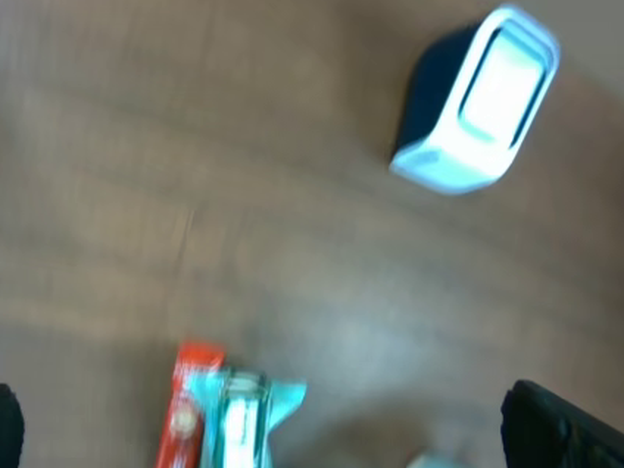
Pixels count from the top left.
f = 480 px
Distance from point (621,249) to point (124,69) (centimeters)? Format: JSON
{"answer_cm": 60.4}
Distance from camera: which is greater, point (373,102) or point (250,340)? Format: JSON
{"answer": "point (373,102)"}
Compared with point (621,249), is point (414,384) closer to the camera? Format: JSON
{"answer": true}
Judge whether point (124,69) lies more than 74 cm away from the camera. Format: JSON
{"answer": false}
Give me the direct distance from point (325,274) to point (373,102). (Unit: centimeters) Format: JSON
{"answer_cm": 15.3}
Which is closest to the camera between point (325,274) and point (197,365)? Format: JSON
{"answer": "point (197,365)"}
